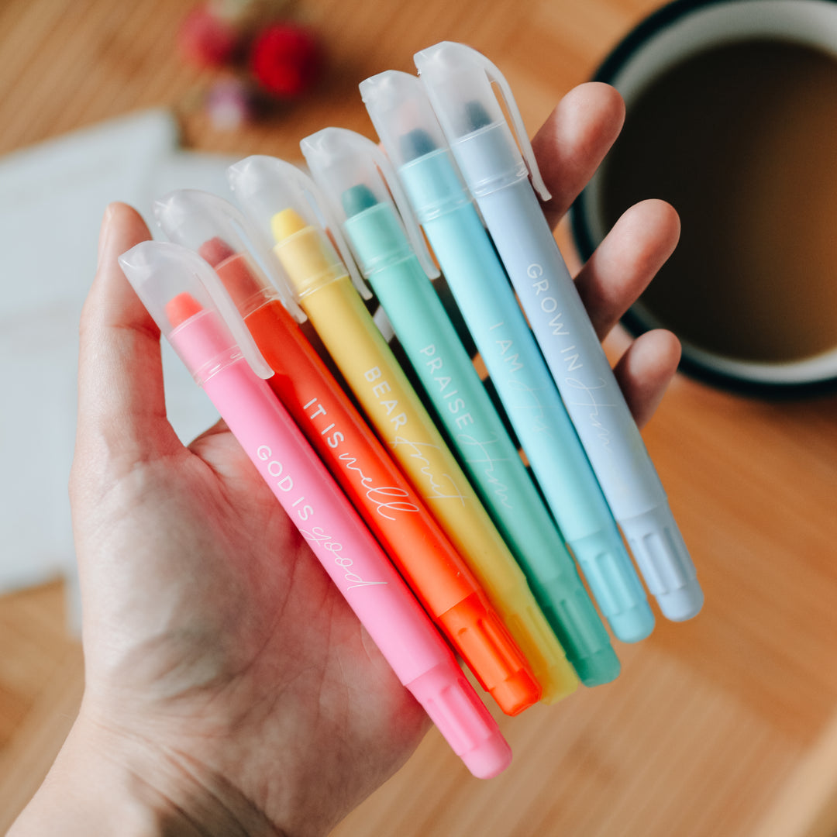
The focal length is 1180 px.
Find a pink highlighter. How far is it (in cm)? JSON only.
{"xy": [311, 492], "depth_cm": 24.7}
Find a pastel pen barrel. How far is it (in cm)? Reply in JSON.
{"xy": [558, 319], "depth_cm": 25.2}
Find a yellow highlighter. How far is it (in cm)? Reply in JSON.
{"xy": [393, 399], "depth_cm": 25.3}
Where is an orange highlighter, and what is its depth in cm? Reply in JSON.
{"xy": [355, 453], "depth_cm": 25.1}
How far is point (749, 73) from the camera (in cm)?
28.7
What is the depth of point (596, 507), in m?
0.255
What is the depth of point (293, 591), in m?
0.271
